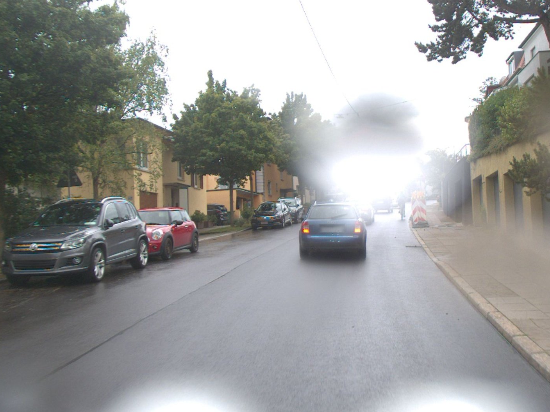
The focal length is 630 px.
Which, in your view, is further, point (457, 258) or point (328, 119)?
point (328, 119)

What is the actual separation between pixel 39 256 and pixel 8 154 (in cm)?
338

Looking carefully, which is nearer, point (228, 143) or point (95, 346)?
point (95, 346)

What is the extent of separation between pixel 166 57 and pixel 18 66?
54.6ft

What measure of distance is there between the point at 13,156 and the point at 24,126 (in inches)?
27.0

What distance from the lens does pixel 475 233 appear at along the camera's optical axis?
2202cm

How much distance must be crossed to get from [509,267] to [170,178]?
29808 mm

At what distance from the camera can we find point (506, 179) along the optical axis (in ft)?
70.2

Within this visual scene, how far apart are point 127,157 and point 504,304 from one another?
86.7ft

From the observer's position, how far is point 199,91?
3665 cm

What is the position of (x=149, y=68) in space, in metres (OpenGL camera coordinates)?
(-6.16, 6.46, -31.22)

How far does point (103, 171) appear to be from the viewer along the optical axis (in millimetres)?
32254

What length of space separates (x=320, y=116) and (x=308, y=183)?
938 centimetres

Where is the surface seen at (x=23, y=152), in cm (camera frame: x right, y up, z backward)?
(-590, 120, -1516)

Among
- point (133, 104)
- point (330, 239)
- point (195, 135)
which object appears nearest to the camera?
point (330, 239)

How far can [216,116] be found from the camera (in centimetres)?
3510

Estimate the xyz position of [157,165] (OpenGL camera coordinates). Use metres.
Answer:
(-6.38, 2.13, -34.65)

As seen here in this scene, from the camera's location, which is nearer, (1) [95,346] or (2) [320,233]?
(1) [95,346]

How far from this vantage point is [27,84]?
1333 centimetres

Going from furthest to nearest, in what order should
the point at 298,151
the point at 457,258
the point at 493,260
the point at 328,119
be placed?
1. the point at 328,119
2. the point at 298,151
3. the point at 457,258
4. the point at 493,260

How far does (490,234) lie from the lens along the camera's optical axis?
20.9 m

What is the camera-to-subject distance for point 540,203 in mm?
17556

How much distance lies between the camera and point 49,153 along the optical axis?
50.5ft
